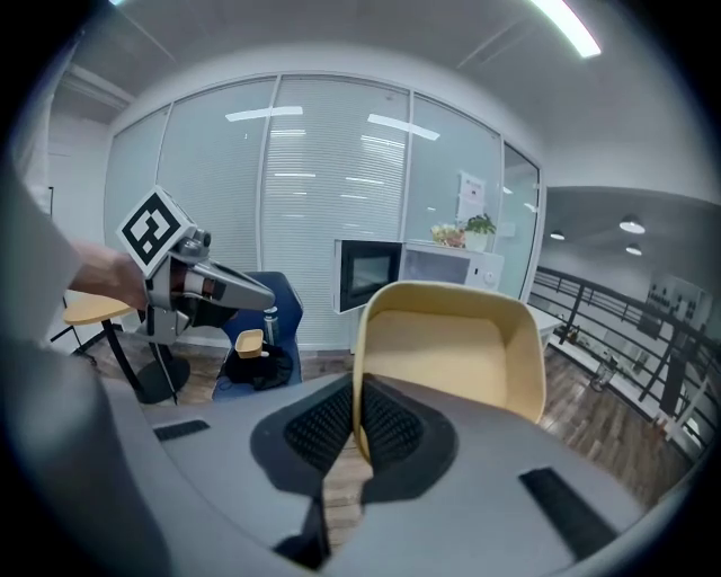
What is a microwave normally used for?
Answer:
It is normally used for heating food.
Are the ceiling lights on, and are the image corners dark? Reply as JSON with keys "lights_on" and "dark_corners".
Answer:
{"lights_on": true, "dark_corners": true}
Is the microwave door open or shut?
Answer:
The microwave door is open.
how far away is point x=219, y=196 from the camera in this shot
In inches, please.
Answer:
36.4 inches
Which is closer: point x=341, y=337, the food container at pixel x=451, y=362?
Answer:
The food container at pixel x=451, y=362
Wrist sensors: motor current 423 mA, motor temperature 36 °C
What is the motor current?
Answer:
423 mA
